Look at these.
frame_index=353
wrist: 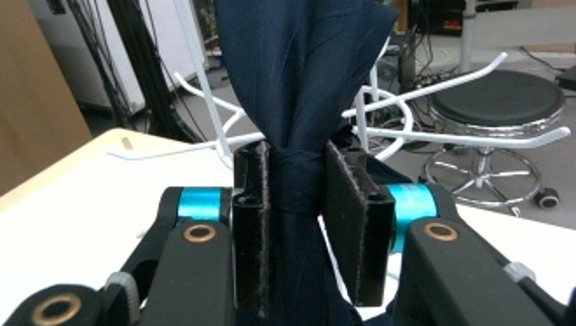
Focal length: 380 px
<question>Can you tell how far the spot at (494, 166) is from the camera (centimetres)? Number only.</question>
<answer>134</answer>
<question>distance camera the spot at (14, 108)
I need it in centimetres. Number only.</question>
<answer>168</answer>
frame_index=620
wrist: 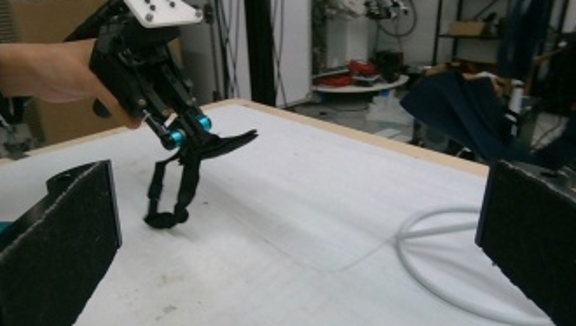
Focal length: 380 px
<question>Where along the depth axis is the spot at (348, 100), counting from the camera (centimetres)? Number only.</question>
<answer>312</answer>
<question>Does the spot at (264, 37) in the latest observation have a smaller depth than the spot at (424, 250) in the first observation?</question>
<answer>no</answer>
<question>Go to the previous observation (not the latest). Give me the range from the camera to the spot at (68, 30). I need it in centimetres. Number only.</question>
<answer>201</answer>
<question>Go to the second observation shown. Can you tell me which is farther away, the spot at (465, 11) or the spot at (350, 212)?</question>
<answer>spot at (465, 11)</answer>
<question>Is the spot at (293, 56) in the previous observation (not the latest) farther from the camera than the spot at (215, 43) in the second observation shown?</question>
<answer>no</answer>
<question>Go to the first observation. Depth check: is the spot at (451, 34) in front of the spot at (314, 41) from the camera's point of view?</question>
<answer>no</answer>
